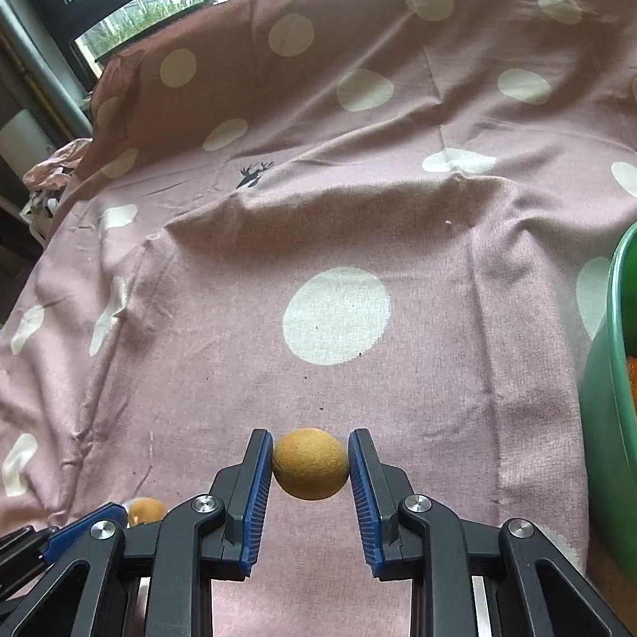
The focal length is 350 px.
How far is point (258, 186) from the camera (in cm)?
25.8
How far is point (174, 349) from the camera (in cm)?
24.0
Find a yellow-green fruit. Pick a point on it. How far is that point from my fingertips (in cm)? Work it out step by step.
Where the fingertips would meet: at (315, 445), depth: about 12.9 cm
Yellow-green fruit: at (308, 458), depth: about 11.2 cm
Ahead = object depth - fingertip depth = 11.2 - 12.9 = -1.7 cm
Right of the fingertips: about -0.2 cm
Down from the fingertips: about -0.1 cm
Distance = sqrt(ahead^2 + right^2 + down^2) = sqrt((-1.7)^2 + (-0.2)^2 + (-0.1)^2) = 1.7 cm
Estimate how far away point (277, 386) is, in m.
0.202
